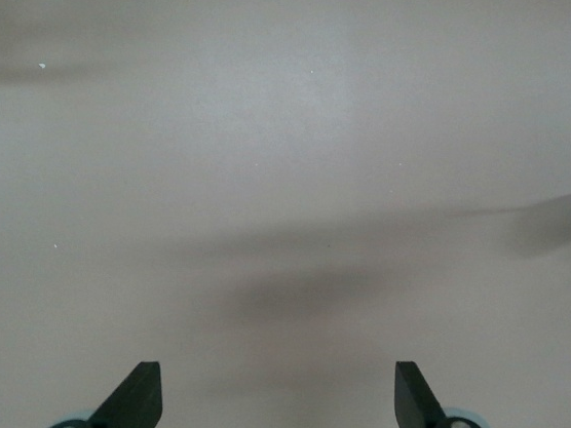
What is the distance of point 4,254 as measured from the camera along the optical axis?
1.937ft

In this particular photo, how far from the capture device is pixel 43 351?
2.031ft

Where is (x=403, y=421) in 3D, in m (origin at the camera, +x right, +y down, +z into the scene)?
(0.041, 0.072, 0.134)

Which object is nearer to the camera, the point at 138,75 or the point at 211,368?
the point at 138,75

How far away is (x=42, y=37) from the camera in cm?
53.4

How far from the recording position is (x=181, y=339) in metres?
0.614

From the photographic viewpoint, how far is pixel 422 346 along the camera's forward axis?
24.06 inches

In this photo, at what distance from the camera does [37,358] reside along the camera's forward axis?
24.44 inches

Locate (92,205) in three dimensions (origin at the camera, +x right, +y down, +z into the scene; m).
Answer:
(-0.273, -0.012, 0.576)

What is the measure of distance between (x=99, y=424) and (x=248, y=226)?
467 millimetres

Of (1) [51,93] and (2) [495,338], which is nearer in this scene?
(1) [51,93]

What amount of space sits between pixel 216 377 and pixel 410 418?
554mm

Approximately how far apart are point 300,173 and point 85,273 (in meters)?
0.348

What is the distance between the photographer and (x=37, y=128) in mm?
556

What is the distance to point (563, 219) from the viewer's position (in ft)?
1.873

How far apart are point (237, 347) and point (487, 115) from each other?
0.501 meters

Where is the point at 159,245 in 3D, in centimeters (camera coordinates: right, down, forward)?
(-18.2, 4.6, 58.6)

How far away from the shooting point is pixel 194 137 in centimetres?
55.6

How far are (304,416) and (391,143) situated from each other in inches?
17.78

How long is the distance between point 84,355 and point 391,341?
0.475 metres

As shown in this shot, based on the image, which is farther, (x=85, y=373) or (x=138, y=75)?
(x=85, y=373)
